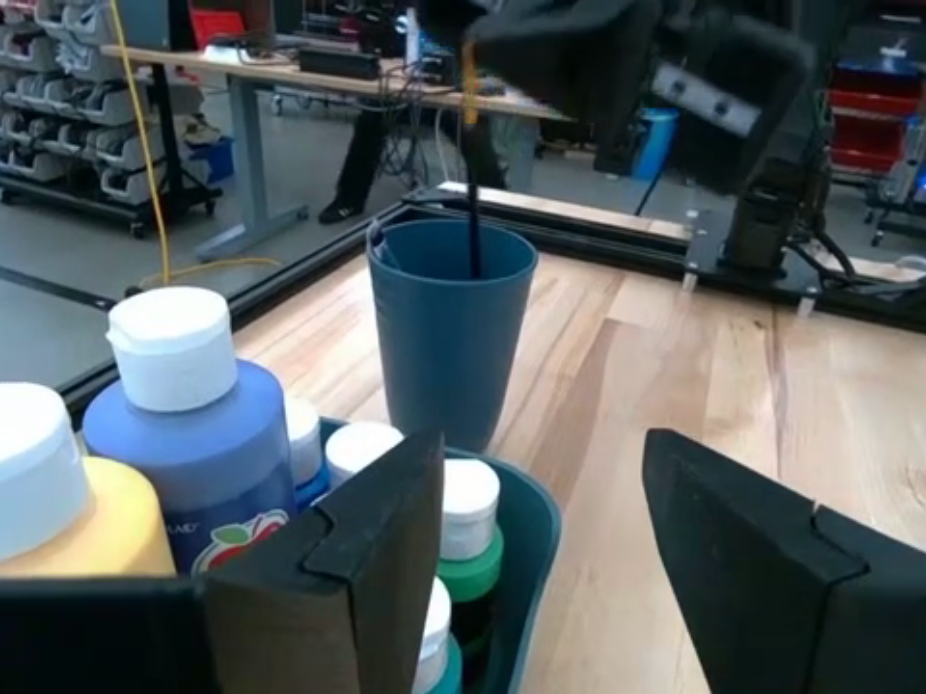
How far into the scene is the yellow bottle, counting from the camera?
Answer:
10.8 cm
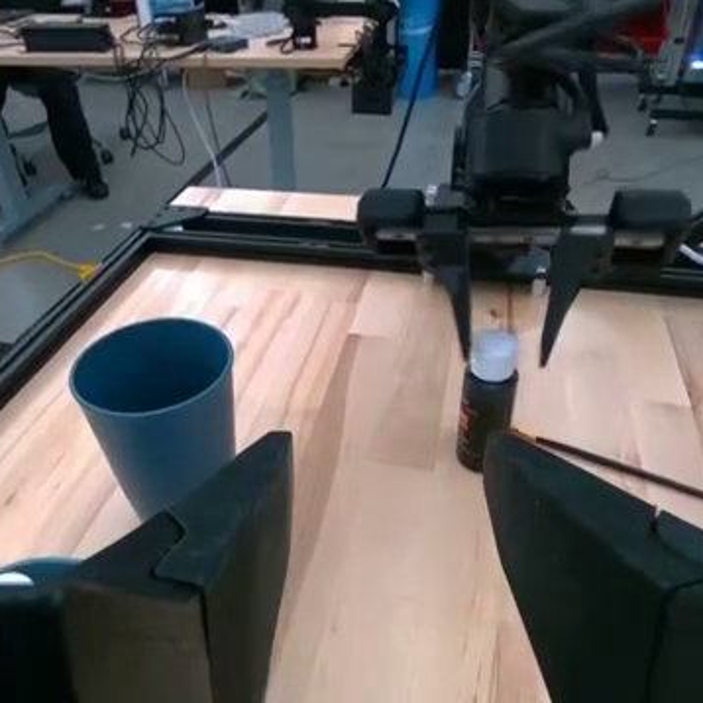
How far into the scene is the dark paint bottle at (489, 389), counting from the camera?
Answer:
39.2 cm
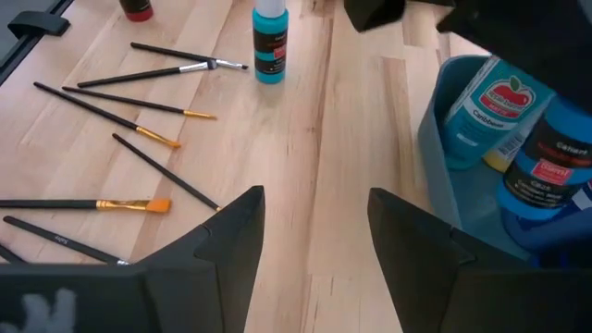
How far into the scene is the teal white-capped bottle at (276, 40), counting from the camera?
Answer:
28.3 cm
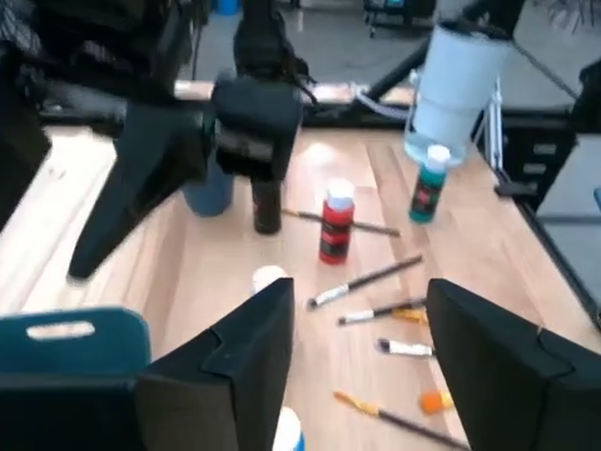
How far into the scene is the blue bottle at (432, 176), counting from the camera?
Answer:
48.8 cm
